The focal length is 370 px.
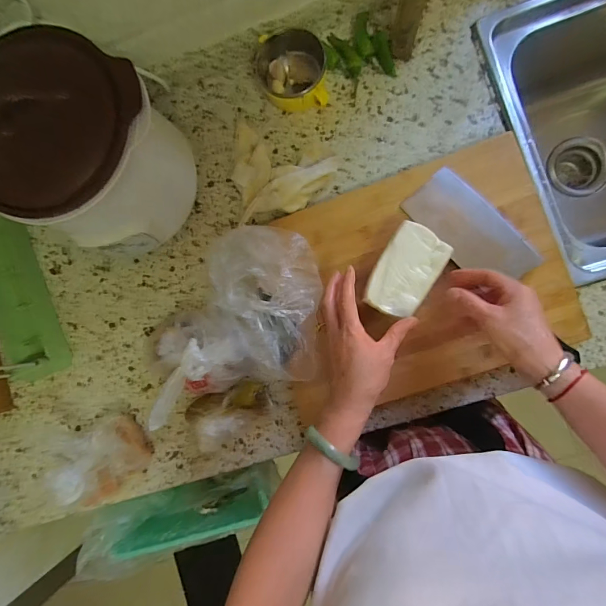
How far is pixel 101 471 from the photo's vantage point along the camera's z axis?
52.1 centimetres

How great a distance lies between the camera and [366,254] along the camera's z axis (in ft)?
1.70

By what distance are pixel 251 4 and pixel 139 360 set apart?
1.722ft

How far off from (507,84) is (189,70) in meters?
0.46

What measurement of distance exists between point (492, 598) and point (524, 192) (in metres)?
0.47

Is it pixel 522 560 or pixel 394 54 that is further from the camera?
pixel 394 54

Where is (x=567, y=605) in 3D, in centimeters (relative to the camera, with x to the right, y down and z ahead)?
(13.0, 14.8, 17.7)

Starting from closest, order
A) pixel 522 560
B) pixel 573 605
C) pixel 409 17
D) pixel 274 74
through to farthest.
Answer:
pixel 573 605
pixel 522 560
pixel 409 17
pixel 274 74

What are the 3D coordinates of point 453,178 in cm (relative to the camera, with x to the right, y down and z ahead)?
(20.2, -16.7, 50.4)

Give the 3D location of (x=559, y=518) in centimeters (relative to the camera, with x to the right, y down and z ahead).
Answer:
(17.2, 14.4, 24.3)

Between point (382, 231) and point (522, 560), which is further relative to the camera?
point (382, 231)

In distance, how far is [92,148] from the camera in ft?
1.26

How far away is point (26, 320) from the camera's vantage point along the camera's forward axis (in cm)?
57.8

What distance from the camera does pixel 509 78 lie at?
1.764 ft

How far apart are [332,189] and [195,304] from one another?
267 mm

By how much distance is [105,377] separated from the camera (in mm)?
573

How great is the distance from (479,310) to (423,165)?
0.781 ft

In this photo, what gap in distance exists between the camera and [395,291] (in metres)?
0.46

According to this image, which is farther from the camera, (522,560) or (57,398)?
(57,398)

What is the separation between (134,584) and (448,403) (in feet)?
7.67

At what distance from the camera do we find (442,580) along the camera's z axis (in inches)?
8.40

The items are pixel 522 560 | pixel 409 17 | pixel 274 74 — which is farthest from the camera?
pixel 274 74

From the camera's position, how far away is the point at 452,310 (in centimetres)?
48.7
